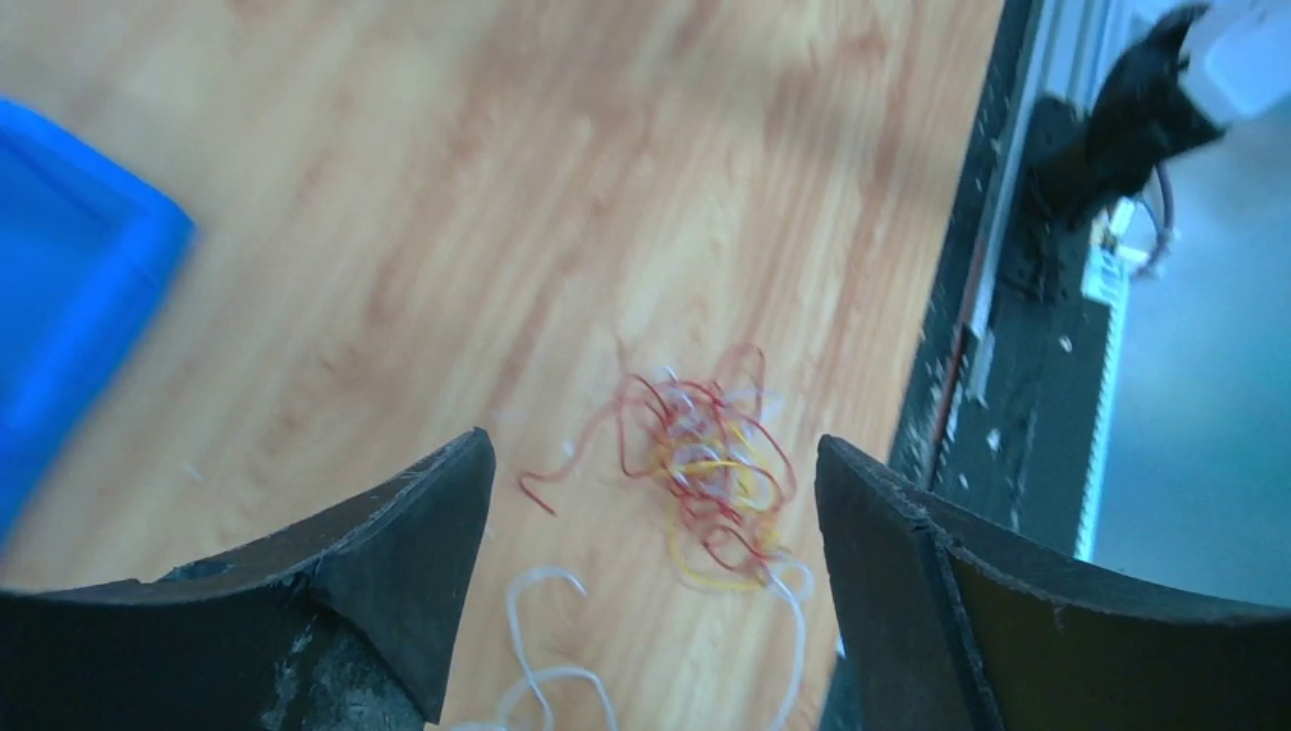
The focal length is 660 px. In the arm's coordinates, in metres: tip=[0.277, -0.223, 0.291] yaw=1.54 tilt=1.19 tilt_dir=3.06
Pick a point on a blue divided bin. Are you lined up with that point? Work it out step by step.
Blue divided bin: pixel (96, 235)
Going straight down, the gripper lands at: (584, 527)
Error right in the image: about -0.306 m
Error up in the image: about 0.165 m
Image right, in the arm's axes = (cos(yaw), sin(yaw)) = (cos(1.54), sin(1.54)) = (0.031, 1.000)
Image up, in the arm's axes = (-sin(yaw), cos(yaw)) = (-1.000, 0.031)
Move = error right * image right + error up * image up = -0.306 * (0.031, 1.000) + 0.165 * (-1.000, 0.031) = (-0.174, -0.301) m
Goal = tip + move = (0.277, -0.223) + (-0.174, -0.301) = (0.103, -0.524) m
Length of the move = sqrt((-0.174)^2 + (-0.301)^2) = 0.348 m
Lined up (within 0.02 m)? 0.348 >= 0.02, so no
